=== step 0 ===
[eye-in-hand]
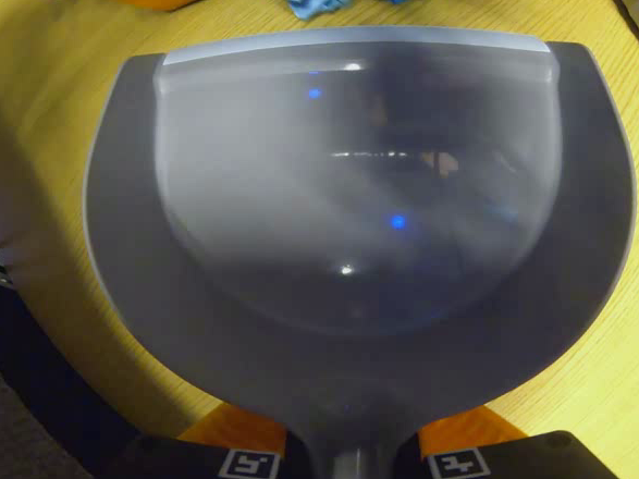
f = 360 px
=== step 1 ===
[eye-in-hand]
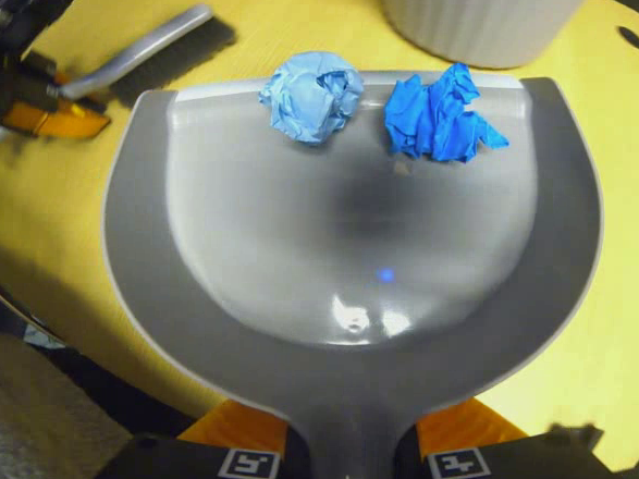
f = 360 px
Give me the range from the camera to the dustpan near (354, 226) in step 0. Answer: 12.2 cm
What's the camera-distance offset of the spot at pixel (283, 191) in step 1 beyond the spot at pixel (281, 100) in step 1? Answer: 2.2 cm
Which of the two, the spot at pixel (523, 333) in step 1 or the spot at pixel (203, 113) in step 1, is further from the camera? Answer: The spot at pixel (203, 113) in step 1
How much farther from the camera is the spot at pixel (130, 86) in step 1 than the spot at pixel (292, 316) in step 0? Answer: 5.3 cm
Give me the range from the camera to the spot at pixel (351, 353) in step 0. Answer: 11.6 cm
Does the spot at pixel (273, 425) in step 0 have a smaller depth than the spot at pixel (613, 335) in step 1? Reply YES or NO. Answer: YES
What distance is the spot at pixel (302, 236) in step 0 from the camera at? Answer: 12.4 cm
